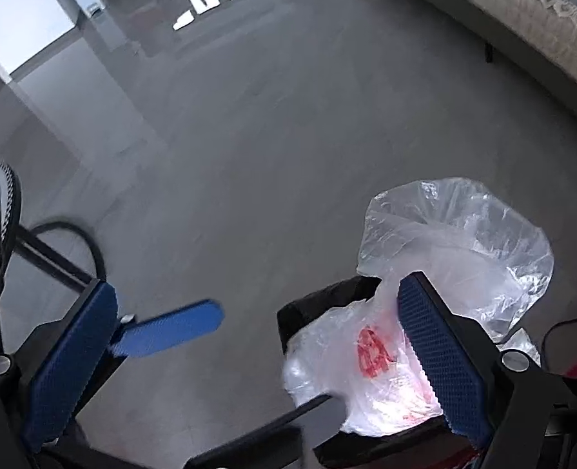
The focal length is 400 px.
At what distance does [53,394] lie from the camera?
0.070 m

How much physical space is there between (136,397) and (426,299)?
3.365ft

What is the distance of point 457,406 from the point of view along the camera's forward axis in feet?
0.257

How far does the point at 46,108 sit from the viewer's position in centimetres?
193.0

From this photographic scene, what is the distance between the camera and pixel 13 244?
79.4cm

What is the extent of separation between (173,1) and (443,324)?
2.652 metres

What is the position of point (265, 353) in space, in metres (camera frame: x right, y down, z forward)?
(-0.050, 0.285, 0.913)

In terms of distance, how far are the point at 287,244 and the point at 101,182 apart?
833 mm

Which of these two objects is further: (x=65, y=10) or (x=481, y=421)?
(x=65, y=10)

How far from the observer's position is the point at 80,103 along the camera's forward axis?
1.807 m

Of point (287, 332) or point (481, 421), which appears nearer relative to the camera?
point (481, 421)

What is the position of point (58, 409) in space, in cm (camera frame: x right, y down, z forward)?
(-4.9, 4.1, 7.1)

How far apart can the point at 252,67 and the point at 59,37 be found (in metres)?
2.107

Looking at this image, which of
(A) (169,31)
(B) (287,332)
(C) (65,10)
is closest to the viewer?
(B) (287,332)

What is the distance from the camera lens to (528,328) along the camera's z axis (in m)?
0.757

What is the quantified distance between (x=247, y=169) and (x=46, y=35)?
2457mm

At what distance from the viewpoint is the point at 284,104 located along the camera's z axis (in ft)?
4.317

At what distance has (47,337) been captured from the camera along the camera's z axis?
7.9 centimetres

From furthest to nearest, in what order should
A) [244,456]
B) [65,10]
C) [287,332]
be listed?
[65,10] > [287,332] > [244,456]

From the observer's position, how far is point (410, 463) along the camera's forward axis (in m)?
0.655

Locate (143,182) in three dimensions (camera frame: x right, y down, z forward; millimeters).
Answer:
(-514, -175, 1330)

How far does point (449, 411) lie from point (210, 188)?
119.2 cm

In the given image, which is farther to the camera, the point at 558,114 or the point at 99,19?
the point at 99,19
